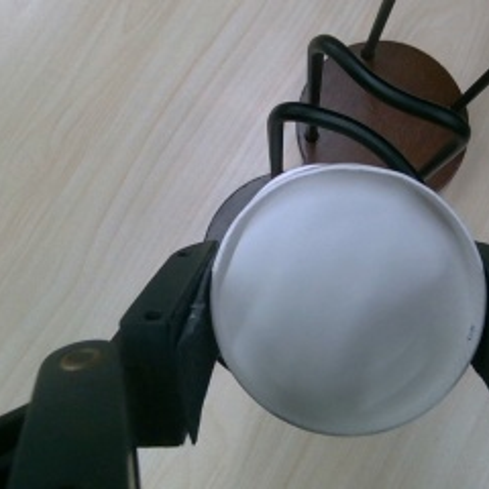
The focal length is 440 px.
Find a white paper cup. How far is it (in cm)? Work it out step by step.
Position in the image: (349, 288)
Endpoints: (210, 298), (483, 298)
Apparent size = 483 - 210 = 273 px
Physical size ≈ 5.2 cm
Distance from the camera = focal length * physical size / apparent size = 440 * 5.2 / 273 = 8.4 cm
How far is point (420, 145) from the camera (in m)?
0.27
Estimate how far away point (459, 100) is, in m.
0.26
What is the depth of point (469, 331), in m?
0.08
